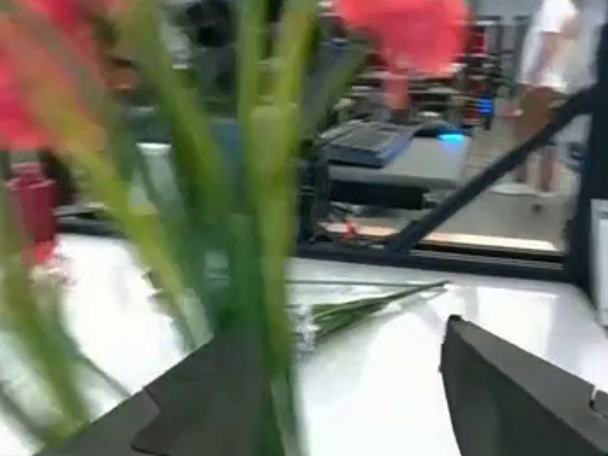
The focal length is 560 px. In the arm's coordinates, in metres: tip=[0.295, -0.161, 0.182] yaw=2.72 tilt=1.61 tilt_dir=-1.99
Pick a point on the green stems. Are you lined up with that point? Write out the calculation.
Green stems: at (259, 258)
Going straight down, the gripper lands: below the picture
Error right in the picture ≈ -0.019 m
Error up in the picture ≈ 0.007 m
Picture right, in the arm's axes = (cos(yaw), sin(yaw)) = (cos(2.72), sin(2.72)) = (-0.912, 0.409)
Picture up, in the arm's axes = (-sin(yaw), cos(yaw)) = (-0.409, -0.912)
Move = error right × picture right + error up × picture up = -0.019 × (-0.912, 0.409) + 0.007 × (-0.409, -0.912) = (0.014, -0.014) m
Target = tip + move = (0.295, -0.161) + (0.014, -0.014) = (0.309, -0.175) m
Distance to move = √(0.014² + (-0.014)²) = 0.01980 m
Lined up (within 0.02 m)? 0.01980 < 0.02, so yes
